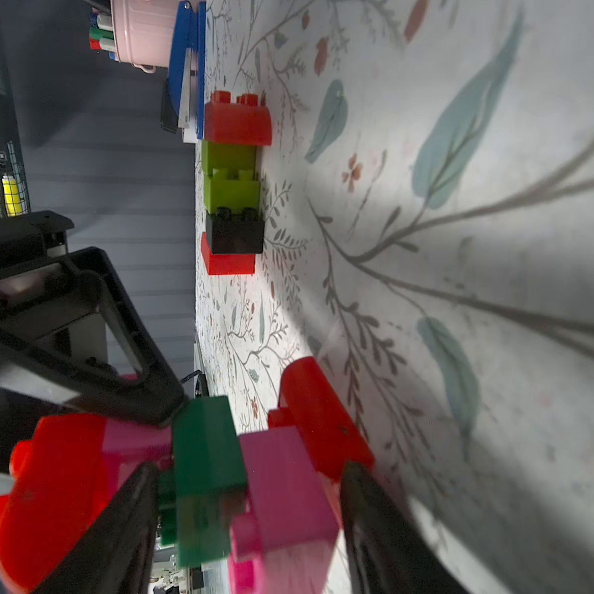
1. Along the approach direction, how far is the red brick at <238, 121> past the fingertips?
Approx. 0.131 meters.
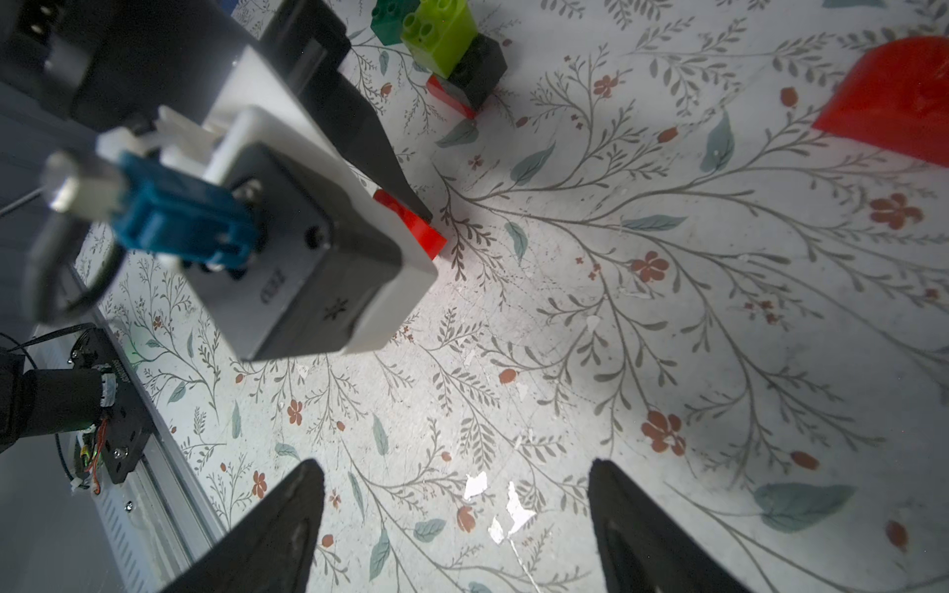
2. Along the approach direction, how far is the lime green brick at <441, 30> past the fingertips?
Approx. 0.166 meters.
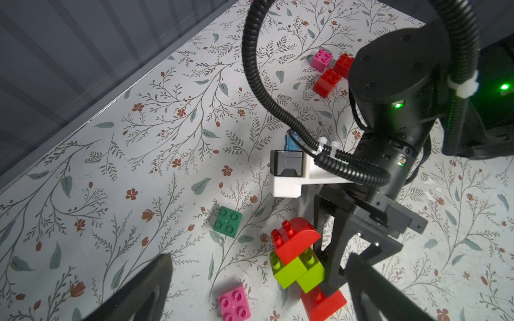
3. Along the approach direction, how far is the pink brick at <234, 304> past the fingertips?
Approx. 0.055 meters.
